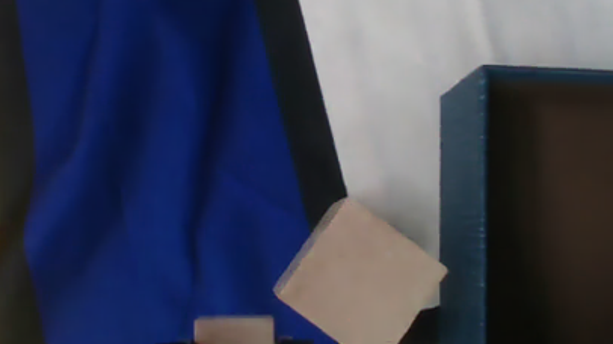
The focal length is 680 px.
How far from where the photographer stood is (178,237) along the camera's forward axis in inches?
14.96

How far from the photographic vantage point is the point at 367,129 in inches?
15.68

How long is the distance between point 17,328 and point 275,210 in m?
0.157

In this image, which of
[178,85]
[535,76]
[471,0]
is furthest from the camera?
[471,0]

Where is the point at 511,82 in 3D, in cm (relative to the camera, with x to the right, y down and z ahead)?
(10.8, -4.8, 37.2)

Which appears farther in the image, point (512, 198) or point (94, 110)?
point (512, 198)

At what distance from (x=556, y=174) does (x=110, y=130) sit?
25.3 cm

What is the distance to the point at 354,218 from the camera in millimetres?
334

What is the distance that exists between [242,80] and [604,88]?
0.648 feet

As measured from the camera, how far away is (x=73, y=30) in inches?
15.30

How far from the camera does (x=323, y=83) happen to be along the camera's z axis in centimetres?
39.9

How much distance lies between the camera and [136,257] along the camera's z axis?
377 millimetres

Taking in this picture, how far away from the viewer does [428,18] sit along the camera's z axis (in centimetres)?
40.8

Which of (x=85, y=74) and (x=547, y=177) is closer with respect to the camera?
(x=85, y=74)

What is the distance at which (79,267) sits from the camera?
37.3 cm

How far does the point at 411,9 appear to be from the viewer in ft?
1.337

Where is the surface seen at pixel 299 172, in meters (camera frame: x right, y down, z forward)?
(-0.004, 0.000, 0.392)

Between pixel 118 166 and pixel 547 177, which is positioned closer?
pixel 118 166

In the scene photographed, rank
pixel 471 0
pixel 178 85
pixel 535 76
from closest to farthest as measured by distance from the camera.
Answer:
pixel 535 76 < pixel 178 85 < pixel 471 0

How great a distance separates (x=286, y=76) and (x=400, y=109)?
2.73 inches

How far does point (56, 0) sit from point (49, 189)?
0.113 metres

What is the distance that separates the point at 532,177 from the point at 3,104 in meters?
0.306

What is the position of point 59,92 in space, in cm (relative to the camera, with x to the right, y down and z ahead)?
(-14.3, -4.6, 38.4)
